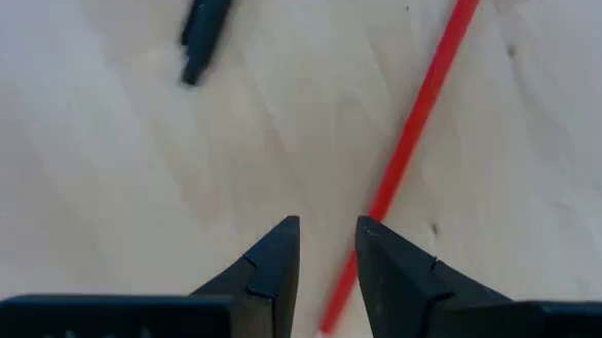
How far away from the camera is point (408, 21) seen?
0.398 feet

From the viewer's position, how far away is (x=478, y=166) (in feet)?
0.433

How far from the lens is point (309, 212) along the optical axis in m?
0.135

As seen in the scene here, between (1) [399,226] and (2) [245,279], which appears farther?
(1) [399,226]

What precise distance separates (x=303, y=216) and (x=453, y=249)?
0.213 feet

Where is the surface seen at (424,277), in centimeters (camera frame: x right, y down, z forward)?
(2.4, 2.1, 6.4)

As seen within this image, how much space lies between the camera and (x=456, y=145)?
0.130 metres

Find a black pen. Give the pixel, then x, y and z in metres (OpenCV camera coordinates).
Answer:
(205, 34), at (-0.034, -0.049, 0.121)

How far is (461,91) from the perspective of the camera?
0.415 feet

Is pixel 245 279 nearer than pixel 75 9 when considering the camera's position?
Yes

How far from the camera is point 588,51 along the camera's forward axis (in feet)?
0.407

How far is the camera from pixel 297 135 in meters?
0.129

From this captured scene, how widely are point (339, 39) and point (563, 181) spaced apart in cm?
10.6

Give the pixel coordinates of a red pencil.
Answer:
(409, 142)

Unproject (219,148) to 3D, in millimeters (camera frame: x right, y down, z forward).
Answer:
(-32, -8, 130)

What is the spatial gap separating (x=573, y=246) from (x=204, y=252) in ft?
0.510

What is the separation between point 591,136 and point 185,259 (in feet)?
0.560

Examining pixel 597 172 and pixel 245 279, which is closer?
pixel 245 279

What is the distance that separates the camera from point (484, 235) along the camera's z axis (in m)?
0.138
